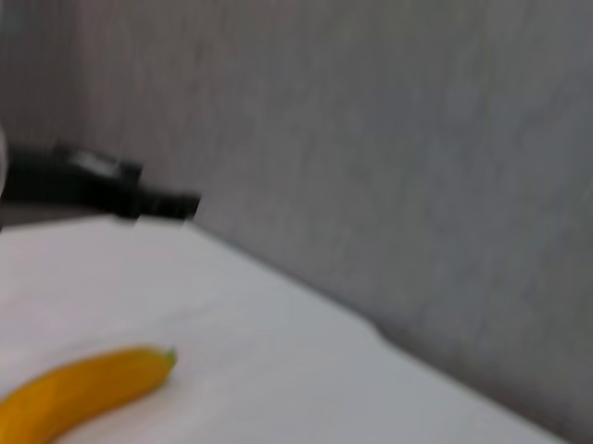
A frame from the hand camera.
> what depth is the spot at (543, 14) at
It's about 0.481 metres away.
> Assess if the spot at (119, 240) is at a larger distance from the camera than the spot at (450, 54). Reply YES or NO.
YES
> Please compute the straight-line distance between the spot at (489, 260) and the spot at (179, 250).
Straight line: 0.367 metres.
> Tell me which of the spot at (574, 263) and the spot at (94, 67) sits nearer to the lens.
the spot at (574, 263)
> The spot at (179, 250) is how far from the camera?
Looks like 0.700 metres.
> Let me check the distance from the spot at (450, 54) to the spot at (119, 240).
0.436 metres or so.
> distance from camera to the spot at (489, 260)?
It's 0.555 metres away.
